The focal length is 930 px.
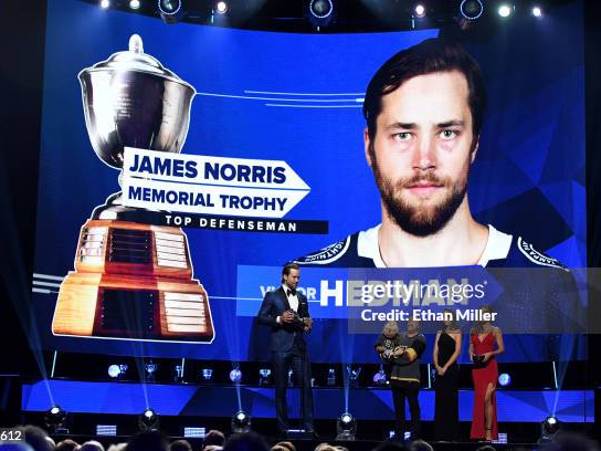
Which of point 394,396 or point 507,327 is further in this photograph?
point 507,327

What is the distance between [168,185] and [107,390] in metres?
2.55

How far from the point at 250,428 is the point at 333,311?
5.95 feet

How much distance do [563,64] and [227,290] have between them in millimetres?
4923

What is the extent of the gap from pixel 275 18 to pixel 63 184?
3417 mm

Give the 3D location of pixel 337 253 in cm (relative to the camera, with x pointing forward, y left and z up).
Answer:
(1152, -46, -35)

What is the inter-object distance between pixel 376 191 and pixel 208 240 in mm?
2160

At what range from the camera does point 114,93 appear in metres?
11.3

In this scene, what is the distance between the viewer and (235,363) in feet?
36.8

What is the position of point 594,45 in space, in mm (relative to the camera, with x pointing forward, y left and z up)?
(11333, -3554, 2167)

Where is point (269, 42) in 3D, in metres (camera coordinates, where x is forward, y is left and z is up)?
(11.83, 0.40, 2.32)

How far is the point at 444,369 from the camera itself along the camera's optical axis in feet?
29.7

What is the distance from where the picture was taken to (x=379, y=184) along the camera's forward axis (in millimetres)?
11593

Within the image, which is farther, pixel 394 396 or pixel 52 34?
pixel 52 34

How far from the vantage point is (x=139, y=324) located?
11.0m

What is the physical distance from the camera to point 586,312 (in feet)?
35.6

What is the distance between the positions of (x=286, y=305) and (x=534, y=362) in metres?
3.56

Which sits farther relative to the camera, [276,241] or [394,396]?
[276,241]

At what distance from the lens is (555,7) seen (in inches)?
453

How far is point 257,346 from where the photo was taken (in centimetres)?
1129

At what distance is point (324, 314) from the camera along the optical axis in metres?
11.4
